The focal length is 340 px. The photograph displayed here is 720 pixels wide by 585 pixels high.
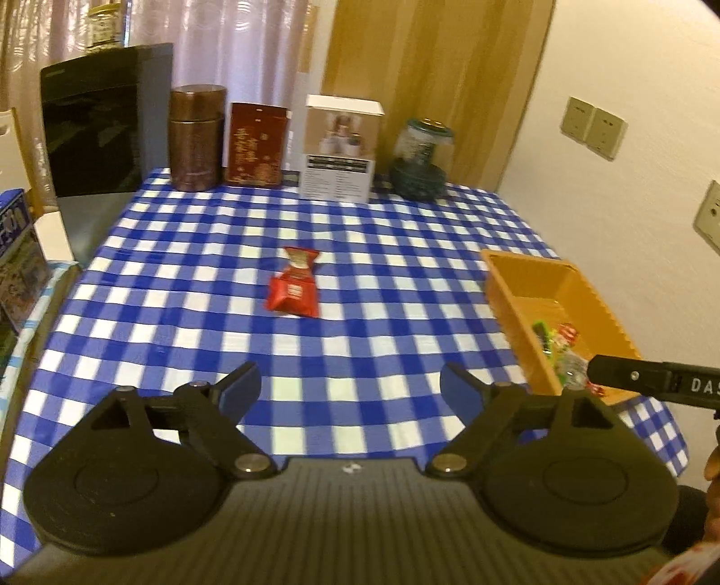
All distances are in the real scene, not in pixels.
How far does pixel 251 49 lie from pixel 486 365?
4.737 feet

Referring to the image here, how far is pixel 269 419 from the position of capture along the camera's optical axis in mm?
283

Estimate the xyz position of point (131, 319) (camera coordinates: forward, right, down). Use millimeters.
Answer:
(329, -252, 40)

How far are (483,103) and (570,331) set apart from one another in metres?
0.558

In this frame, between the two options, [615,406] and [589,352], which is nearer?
[615,406]

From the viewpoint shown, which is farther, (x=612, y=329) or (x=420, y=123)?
(x=420, y=123)

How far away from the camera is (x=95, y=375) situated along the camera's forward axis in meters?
0.263

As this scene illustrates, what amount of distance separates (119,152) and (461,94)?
0.830 m

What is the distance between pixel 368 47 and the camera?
0.553 metres

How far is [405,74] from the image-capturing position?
1.978 ft

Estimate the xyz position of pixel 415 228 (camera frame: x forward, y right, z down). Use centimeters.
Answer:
(59.9, 12.0, -10.3)

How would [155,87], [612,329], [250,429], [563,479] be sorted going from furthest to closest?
[155,87]
[612,329]
[250,429]
[563,479]

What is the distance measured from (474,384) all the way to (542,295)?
47.7cm

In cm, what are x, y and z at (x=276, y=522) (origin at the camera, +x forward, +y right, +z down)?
(4.4, -1.2, 3.9)

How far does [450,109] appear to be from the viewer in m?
0.670

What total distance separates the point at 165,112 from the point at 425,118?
27.63 inches

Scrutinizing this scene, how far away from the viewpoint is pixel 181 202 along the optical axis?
1.760 feet

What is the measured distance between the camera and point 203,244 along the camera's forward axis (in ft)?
1.508

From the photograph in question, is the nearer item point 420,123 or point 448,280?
point 448,280

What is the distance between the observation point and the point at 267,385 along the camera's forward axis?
31.2 cm

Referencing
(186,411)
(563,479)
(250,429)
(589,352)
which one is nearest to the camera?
(563,479)

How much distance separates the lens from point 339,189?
2.005ft

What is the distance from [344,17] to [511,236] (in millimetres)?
568
